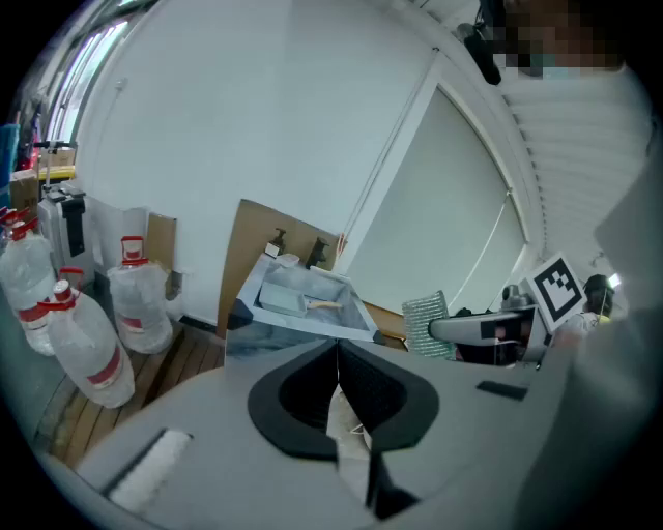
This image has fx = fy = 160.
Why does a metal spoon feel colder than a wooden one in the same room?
Metal conducts heat away from your hand faster than wood does.

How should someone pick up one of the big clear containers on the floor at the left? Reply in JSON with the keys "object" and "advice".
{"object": "large clear plastic bottle", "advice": "Grip it by the red handle at the top and lift it upright, supporting the base if it is heavy."}

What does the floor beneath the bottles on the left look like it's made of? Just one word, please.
Wood

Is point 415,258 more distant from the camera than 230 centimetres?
No.

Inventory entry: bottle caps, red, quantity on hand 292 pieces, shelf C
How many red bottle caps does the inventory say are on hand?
292 pieces

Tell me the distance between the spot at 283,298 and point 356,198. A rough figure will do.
66 centimetres.

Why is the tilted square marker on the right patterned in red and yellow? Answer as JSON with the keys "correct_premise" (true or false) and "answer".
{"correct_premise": false, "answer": "The marker on the right is patterned in black and white, not red and yellow."}

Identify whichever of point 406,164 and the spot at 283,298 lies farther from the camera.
Point 406,164.

